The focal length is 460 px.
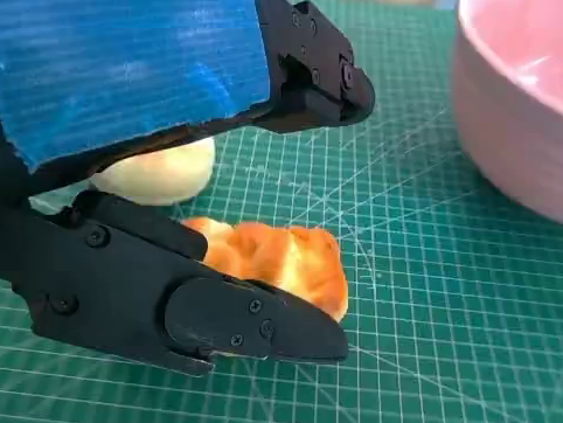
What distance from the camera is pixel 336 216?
0.27 metres

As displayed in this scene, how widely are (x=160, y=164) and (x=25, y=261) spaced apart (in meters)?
0.17

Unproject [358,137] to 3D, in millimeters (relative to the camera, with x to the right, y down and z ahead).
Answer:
(53, -51, 322)

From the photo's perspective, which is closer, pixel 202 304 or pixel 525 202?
pixel 202 304

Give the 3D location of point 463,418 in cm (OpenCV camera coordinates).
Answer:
(8.1, 9.2, 19.8)

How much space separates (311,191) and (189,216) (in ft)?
0.25

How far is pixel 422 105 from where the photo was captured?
35.4 cm

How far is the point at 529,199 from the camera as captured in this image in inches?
9.76

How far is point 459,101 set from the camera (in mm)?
256

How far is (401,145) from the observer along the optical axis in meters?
0.32

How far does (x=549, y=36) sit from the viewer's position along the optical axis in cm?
31.3

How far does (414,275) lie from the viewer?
248 millimetres

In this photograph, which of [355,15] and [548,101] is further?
[355,15]

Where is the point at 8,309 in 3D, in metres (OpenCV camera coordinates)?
(-0.130, 0.046, 0.214)

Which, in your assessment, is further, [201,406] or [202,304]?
[201,406]

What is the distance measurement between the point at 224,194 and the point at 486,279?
6.17 inches

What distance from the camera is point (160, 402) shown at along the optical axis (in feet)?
0.63

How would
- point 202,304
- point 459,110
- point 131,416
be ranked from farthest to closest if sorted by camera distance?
1. point 459,110
2. point 131,416
3. point 202,304

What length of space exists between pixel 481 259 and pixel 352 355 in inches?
3.99

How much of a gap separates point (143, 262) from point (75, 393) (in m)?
0.14

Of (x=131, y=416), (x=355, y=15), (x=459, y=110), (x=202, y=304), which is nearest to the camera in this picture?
(x=202, y=304)

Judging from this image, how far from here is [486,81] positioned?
8.76 inches

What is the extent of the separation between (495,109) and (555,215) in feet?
0.23
